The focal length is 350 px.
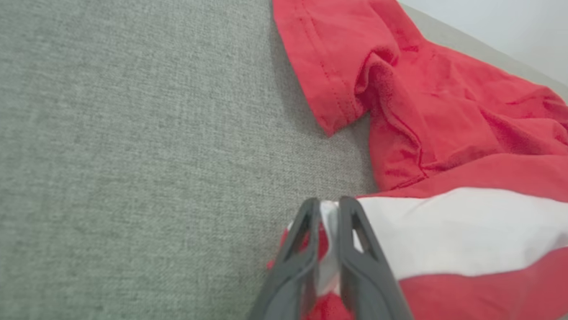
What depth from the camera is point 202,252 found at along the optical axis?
4.67 inches

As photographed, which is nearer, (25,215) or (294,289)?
(294,289)

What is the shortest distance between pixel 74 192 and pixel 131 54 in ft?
0.23

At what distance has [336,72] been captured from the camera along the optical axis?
16.0 cm

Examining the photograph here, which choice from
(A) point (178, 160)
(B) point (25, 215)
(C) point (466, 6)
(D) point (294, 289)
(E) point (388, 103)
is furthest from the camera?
(C) point (466, 6)

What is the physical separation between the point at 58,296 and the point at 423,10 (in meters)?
0.67

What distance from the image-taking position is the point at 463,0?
0.60 m

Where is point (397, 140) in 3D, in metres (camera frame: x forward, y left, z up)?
(0.163, -0.054, 0.009)

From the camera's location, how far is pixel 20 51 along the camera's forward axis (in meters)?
0.14

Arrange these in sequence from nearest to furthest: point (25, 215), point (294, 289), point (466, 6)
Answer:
point (294, 289)
point (25, 215)
point (466, 6)

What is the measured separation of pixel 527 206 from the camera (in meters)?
0.14

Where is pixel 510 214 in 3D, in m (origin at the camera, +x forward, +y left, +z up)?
(0.134, -0.095, -0.022)

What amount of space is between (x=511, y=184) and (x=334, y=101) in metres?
0.09

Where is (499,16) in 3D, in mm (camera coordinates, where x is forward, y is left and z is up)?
(625, -399, 268)

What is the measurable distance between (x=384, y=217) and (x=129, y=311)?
0.09m

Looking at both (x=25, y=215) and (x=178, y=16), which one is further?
(x=178, y=16)

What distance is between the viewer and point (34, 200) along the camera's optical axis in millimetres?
110

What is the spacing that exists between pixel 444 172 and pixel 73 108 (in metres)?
0.15

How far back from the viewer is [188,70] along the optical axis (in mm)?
165

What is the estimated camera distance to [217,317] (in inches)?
4.27

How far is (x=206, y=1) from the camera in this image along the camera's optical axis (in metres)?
0.21
